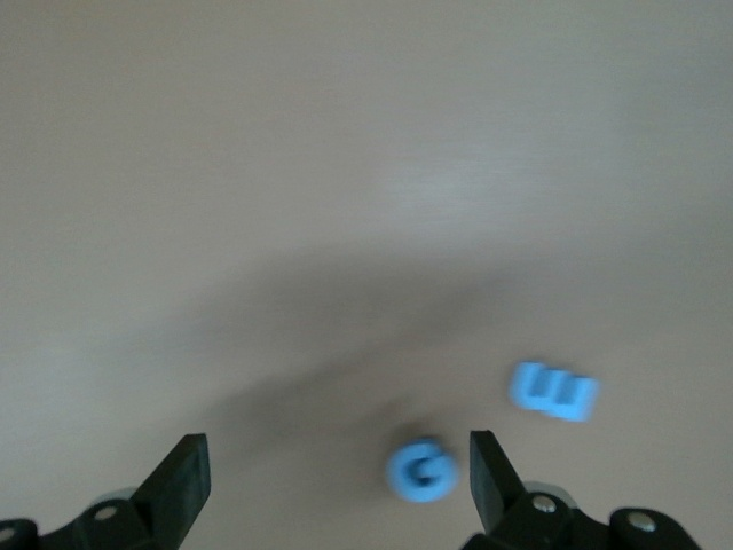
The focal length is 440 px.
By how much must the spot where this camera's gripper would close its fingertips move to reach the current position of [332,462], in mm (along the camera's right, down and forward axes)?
(-9, 42, 78)

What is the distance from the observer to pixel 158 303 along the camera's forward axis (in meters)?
0.244

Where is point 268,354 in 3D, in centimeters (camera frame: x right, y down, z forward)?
(-5.5, 4.2, 24.1)

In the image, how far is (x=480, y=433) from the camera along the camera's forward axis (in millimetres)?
142

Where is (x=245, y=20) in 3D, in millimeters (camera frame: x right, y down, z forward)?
(-65, -134, 229)

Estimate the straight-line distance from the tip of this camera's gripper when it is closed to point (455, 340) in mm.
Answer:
92

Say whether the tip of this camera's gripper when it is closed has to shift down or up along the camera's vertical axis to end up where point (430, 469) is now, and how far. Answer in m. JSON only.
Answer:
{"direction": "down", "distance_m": 0.041}

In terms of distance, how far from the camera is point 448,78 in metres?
0.223

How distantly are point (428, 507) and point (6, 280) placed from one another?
0.270 m

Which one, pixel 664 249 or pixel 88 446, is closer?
pixel 664 249

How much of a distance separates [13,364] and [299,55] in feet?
0.784

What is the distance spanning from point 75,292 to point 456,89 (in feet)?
0.773

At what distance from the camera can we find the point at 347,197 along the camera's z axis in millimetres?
232

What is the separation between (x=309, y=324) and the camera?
0.238 meters

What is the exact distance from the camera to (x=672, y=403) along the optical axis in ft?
0.738

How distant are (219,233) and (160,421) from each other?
0.367 feet

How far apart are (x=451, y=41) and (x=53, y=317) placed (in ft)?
0.868

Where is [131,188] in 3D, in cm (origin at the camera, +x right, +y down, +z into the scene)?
(-13.0, -4.8, 24.1)

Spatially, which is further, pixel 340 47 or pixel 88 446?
pixel 88 446

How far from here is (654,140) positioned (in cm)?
21.7

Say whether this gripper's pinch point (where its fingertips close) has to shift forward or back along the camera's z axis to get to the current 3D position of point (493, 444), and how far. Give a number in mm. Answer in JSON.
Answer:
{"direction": "back", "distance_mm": 29}

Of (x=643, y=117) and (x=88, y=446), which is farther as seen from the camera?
(x=88, y=446)

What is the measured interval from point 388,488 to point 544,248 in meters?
0.153

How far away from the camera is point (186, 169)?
238 millimetres

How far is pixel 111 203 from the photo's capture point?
0.243 meters
